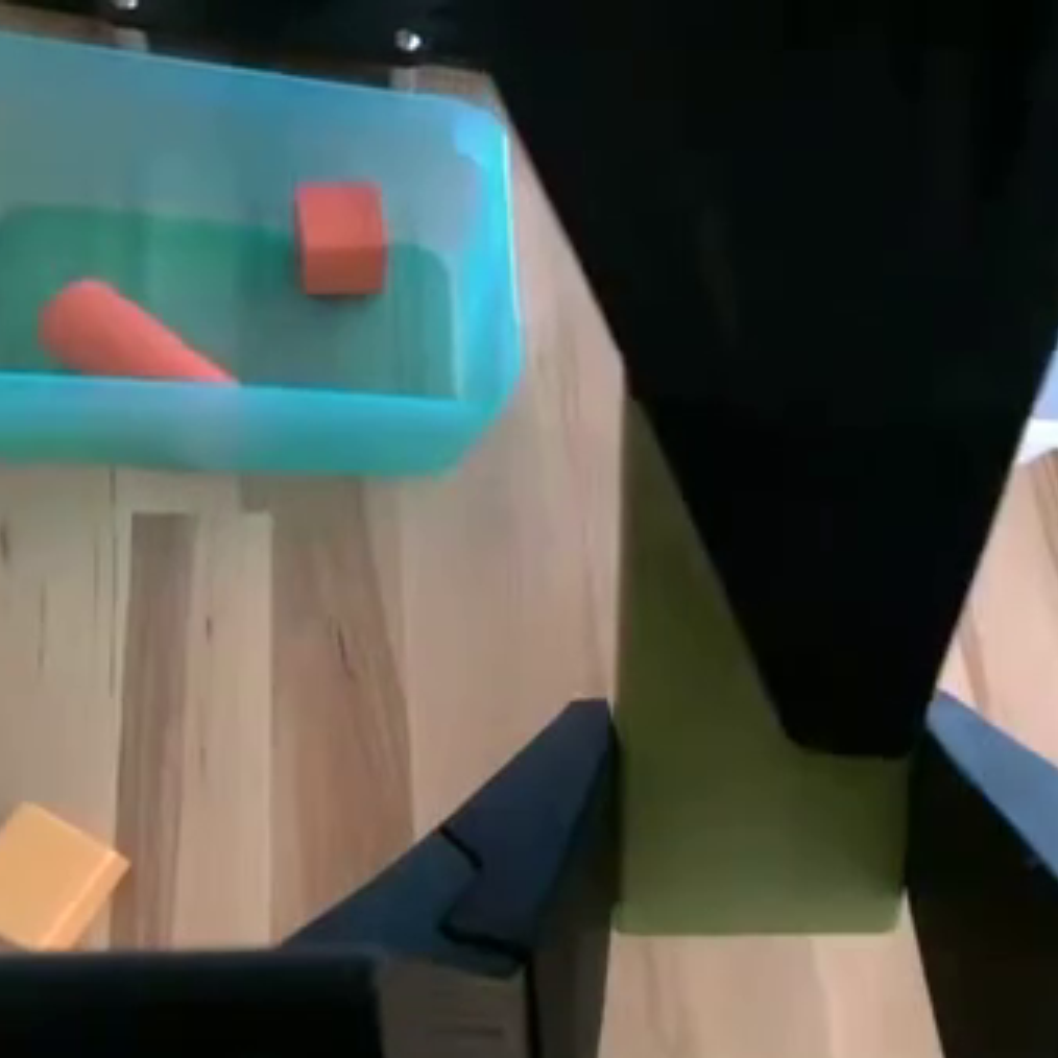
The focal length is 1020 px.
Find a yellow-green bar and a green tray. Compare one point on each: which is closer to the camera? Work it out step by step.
Yellow-green bar: at (762, 796), depth ≈ 9.7 cm
Green tray: at (167, 298), depth ≈ 37.4 cm
Depths: 9.7 < 37.4
Answer: yellow-green bar
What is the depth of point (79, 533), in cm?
33.3
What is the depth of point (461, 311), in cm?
40.1
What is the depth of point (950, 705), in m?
0.10
